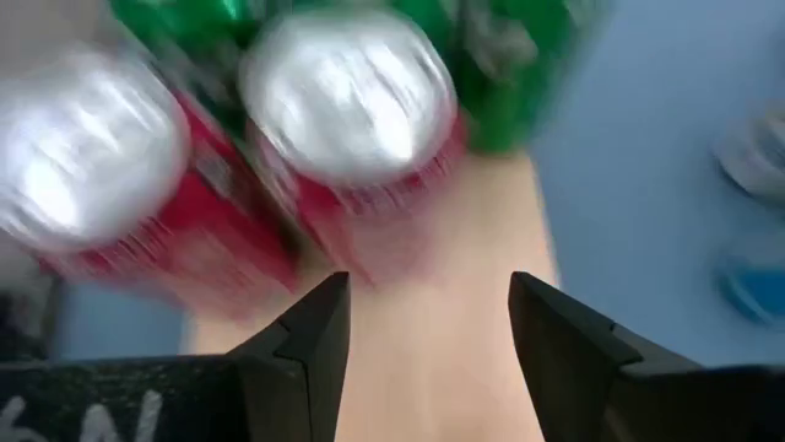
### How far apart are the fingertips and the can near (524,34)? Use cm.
Around 10.2 cm

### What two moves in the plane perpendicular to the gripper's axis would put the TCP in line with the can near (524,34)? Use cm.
Right by 3.6 cm; up by 6.9 cm

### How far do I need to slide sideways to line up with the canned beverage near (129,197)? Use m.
Left by 0.078 m

